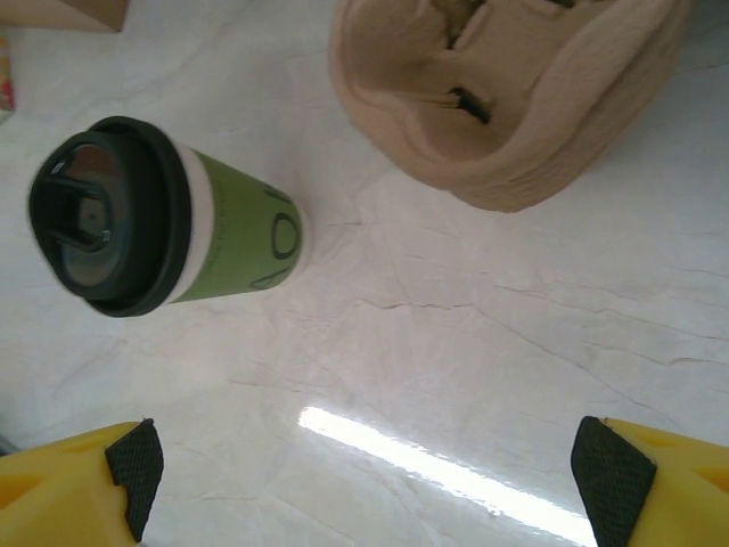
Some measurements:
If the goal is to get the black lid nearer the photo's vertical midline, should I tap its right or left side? Left
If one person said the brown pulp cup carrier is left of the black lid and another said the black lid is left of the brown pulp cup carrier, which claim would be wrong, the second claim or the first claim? The first claim
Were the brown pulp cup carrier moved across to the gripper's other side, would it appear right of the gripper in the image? No
